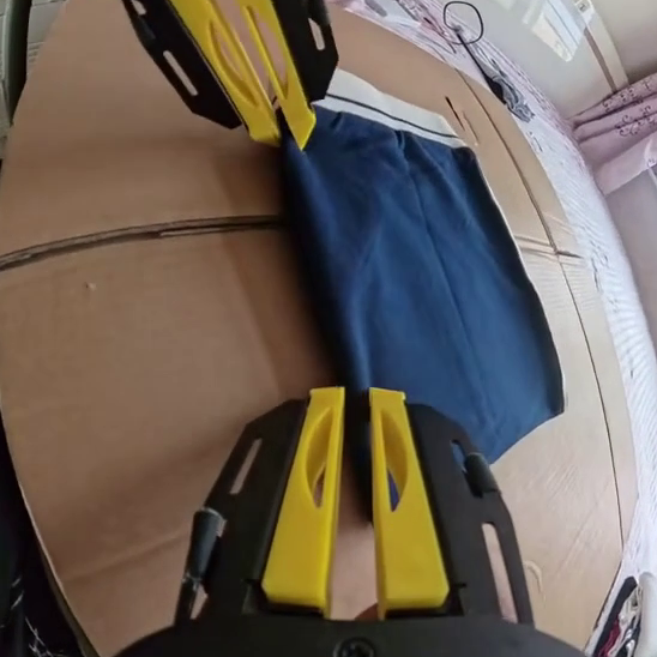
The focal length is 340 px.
In this image, the depth of the spot at (330,170) is roughly 0.271 m.
In this image, the depth of the spot at (276,276) is roughly 0.260 m.
In this image, the depth of the spot at (130,309) is roughly 0.200 m.
In this image, the depth of the spot at (592,297) is roughly 0.753 m.
In this image, the depth of the spot at (293,344) is roughly 0.248 m.
In this image, the depth of the spot at (200,283) is roughly 0.229 m.
The picture puts the spot at (384,313) at a depth of 0.263 m.
